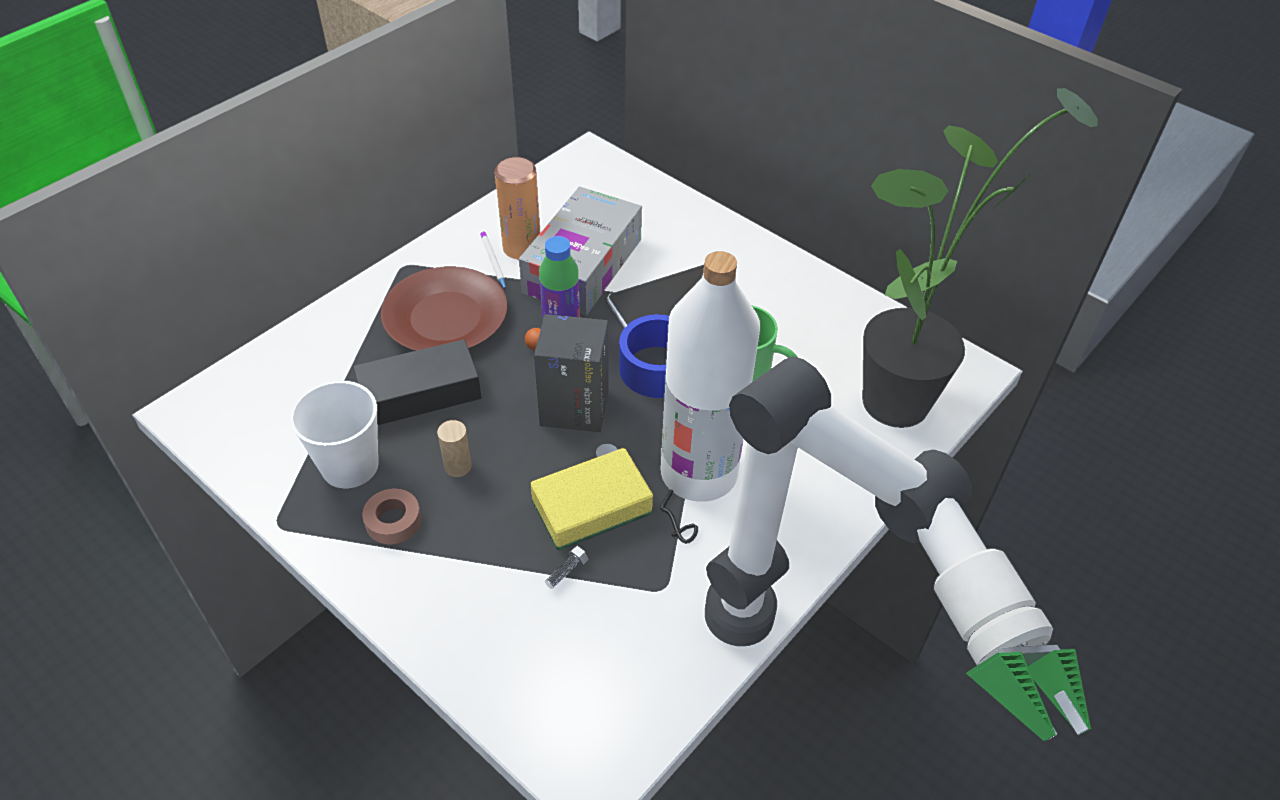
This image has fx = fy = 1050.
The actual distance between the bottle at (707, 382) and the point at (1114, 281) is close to 1.74 metres.
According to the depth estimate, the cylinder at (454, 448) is 1.14 metres from the camera.
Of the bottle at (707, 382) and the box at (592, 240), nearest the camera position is the bottle.
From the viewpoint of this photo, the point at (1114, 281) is 2.40 metres away.
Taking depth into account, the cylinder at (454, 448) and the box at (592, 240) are 0.36 metres apart.
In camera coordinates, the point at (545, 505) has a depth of 1.11 metres.
